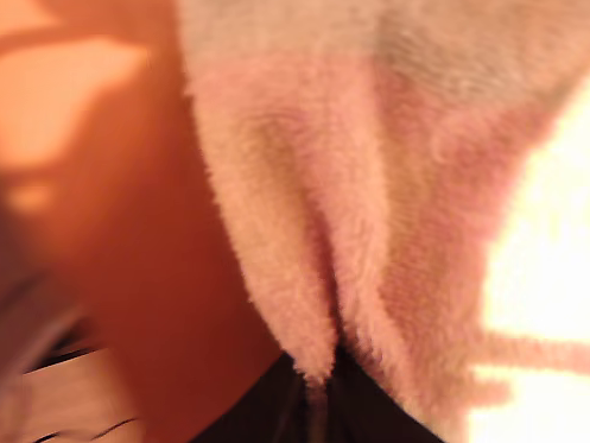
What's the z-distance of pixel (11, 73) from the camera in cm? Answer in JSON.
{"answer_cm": 12.1}
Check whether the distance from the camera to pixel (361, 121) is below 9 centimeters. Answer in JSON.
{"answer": false}
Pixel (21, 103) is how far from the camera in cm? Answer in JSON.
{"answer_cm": 12.2}
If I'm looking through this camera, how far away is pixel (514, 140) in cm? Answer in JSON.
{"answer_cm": 11.6}
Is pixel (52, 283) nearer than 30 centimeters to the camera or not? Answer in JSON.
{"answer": true}
